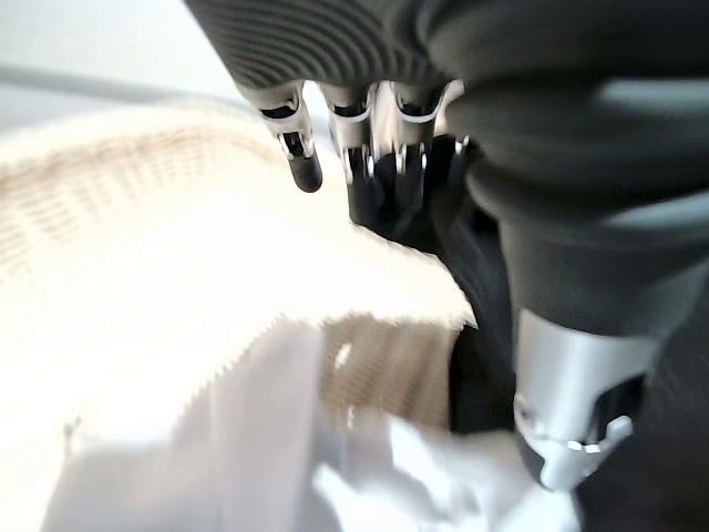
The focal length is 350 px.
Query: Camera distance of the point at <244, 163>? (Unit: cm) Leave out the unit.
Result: 28.4
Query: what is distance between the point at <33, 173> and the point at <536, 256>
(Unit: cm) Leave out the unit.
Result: 24.7
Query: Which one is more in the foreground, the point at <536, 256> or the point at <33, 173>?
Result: point at <536, 256>
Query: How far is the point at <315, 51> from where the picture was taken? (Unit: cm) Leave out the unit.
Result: 7.5
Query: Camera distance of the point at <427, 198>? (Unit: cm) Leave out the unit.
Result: 16.1
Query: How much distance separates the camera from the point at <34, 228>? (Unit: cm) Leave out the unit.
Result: 19.0
